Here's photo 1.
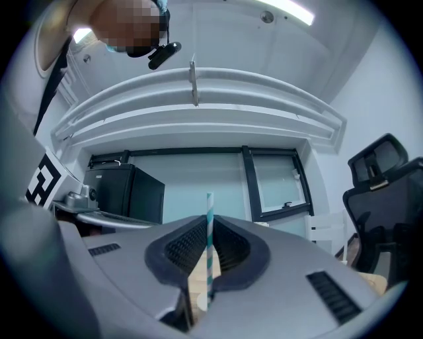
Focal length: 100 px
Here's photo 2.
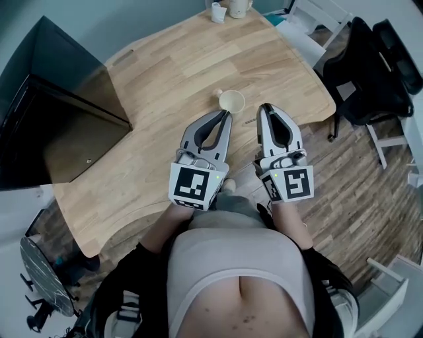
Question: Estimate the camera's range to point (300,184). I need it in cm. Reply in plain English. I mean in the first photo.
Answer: I'd say 115.9 cm.

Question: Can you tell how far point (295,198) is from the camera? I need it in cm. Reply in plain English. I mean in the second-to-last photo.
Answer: 109.6 cm from the camera.

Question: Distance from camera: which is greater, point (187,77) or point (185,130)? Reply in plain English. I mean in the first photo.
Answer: Point (185,130) is more distant.

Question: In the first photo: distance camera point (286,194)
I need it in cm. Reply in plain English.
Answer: Its depth is about 111.5 cm.

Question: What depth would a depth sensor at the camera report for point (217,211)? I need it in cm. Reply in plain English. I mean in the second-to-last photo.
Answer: Roughly 102.6 cm.

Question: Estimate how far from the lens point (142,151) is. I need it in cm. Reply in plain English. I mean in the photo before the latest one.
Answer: 120.4 cm from the camera.

